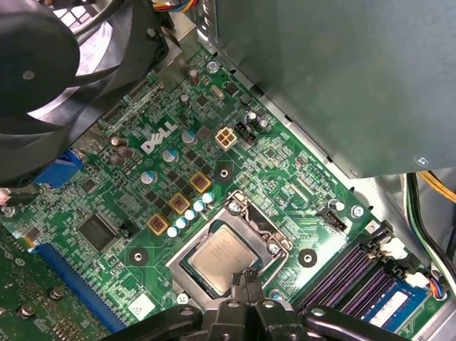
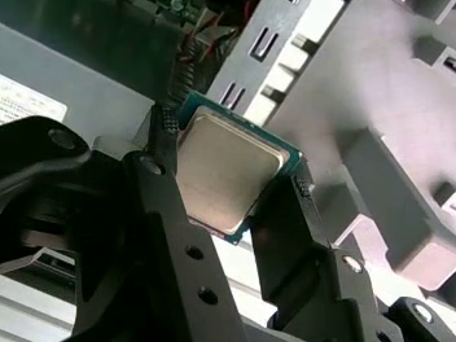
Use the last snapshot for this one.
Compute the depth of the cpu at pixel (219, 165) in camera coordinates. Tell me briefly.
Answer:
14.8 centimeters or so.
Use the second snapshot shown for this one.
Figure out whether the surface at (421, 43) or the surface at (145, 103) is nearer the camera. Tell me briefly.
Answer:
The surface at (145, 103), it seems.
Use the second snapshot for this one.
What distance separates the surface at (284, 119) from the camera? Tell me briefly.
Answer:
About 37.3 centimeters from the camera.
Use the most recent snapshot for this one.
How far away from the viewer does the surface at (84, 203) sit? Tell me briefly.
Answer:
Close to 10.4 centimeters.
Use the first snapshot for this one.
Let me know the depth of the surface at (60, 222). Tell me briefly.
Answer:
Estimated at 17.8 centimeters.
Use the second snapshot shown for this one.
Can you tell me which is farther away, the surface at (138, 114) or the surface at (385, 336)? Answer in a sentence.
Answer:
That would be the surface at (138, 114).
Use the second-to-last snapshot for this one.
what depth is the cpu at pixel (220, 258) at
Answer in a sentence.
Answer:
Its depth is about 17.1 centimeters.
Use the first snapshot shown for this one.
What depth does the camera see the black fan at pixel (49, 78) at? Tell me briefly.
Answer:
Somewhere near 9.2 centimeters.
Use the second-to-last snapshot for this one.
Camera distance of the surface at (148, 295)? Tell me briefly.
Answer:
17.5 centimeters or so.
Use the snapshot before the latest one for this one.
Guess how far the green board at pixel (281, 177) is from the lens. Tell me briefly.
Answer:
Maybe 18.2 centimeters.
